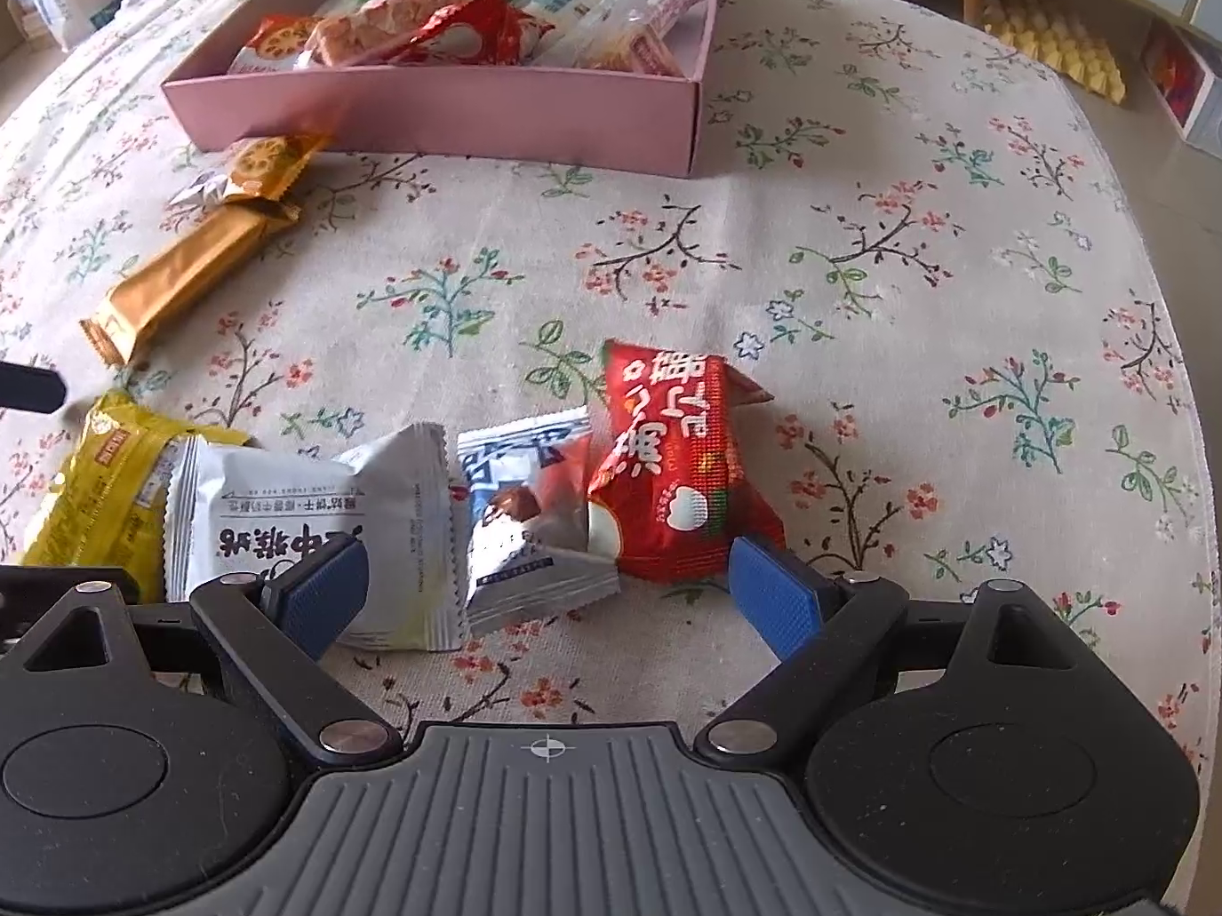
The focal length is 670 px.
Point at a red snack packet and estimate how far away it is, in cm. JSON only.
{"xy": [670, 497], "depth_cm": 15.3}
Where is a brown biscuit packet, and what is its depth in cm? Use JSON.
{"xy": [166, 285], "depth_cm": 22.9}
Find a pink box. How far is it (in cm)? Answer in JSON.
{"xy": [616, 120], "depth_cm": 23.4}
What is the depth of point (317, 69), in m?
0.24
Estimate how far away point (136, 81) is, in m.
0.37
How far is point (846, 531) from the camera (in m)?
0.17
